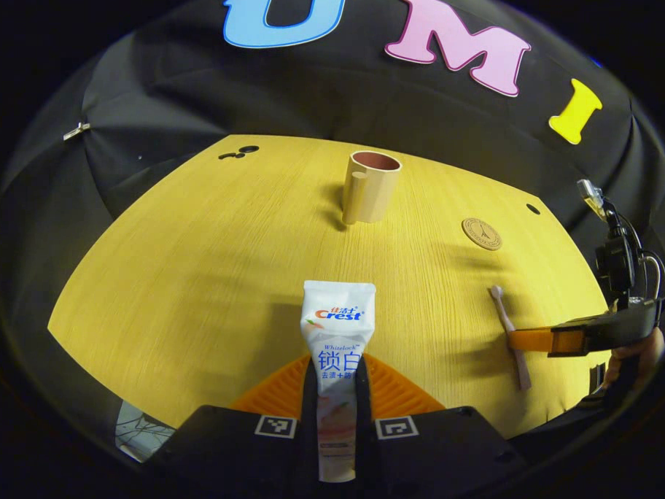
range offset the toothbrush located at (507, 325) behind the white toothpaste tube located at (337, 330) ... 4 inches
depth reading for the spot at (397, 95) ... 17 inches
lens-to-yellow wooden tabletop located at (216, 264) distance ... 11 inches
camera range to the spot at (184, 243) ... 12 inches
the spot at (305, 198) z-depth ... 16 inches
